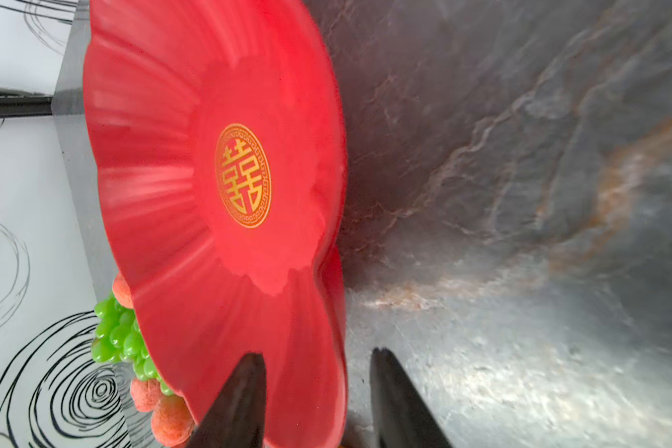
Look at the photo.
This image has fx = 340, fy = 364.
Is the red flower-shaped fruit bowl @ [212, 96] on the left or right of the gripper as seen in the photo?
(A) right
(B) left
(B)
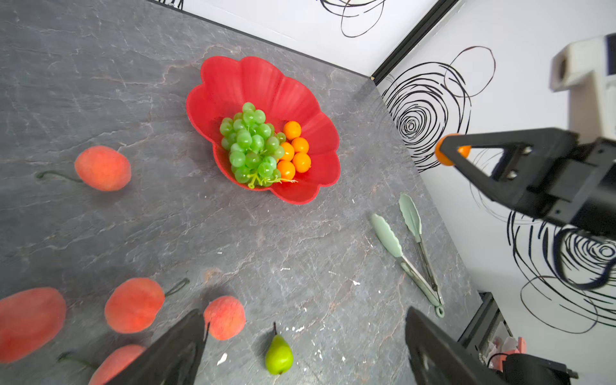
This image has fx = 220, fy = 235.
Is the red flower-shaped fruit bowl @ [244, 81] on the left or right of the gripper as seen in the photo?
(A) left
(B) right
(A)
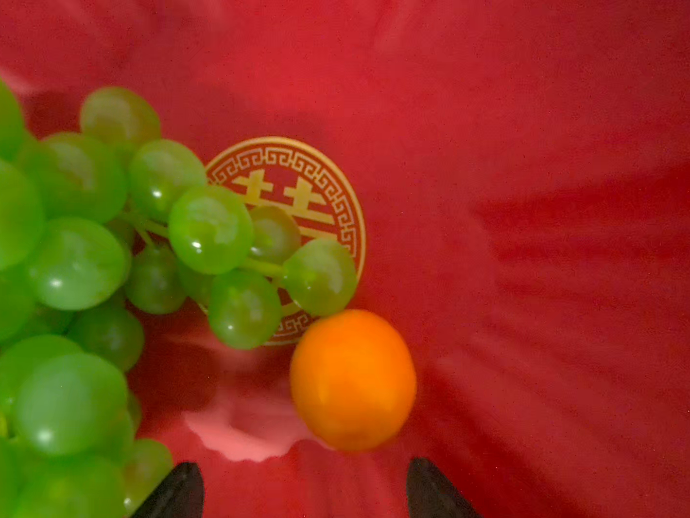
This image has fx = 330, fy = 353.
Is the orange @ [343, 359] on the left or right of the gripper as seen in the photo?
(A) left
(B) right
(B)
